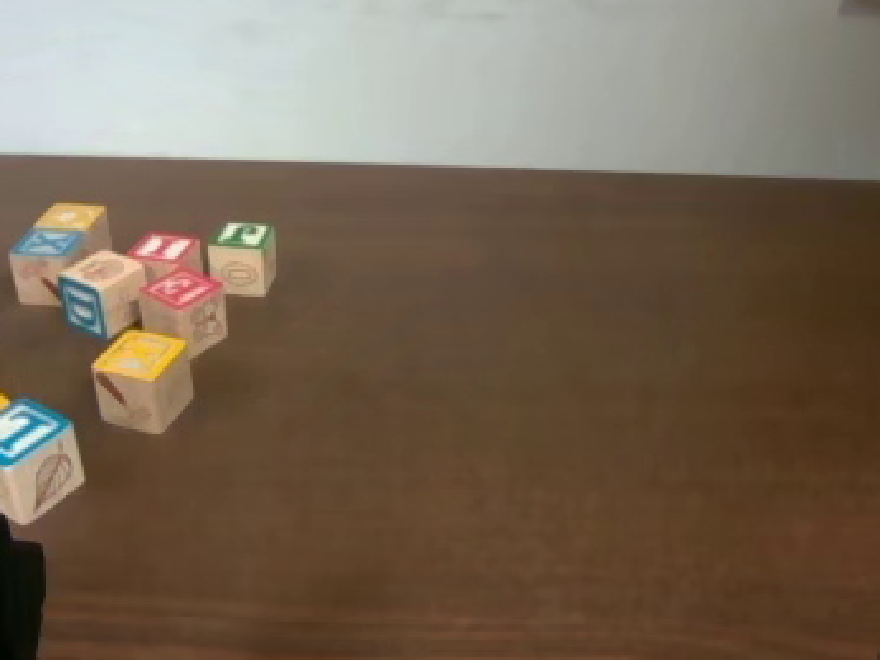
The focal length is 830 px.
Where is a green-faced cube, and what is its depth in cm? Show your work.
Position in the image: (242, 250)
Edges: (242, 224), (242, 295)
Apparent span = 295 − 224 = 71 px
True span ≈ 3.9 cm
Distance from the camera = focal length × true span ÷ apparent span = 830 × 3.9 ÷ 71 = 45.6 cm
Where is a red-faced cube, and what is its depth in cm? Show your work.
Position in the image: (181, 300)
Edges: (148, 287), (227, 331)
Apparent span = √((227 − 148)² + (331 − 287)²) = 90 px
True span ≈ 4.5 cm
Distance from the camera = focal length × true span ÷ apparent span = 830 × 4.5 ÷ 90 = 41.5 cm
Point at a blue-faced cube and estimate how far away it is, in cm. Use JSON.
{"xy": [21, 460], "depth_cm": 29.8}
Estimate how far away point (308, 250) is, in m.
0.51
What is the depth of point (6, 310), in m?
0.43
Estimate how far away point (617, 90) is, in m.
0.60
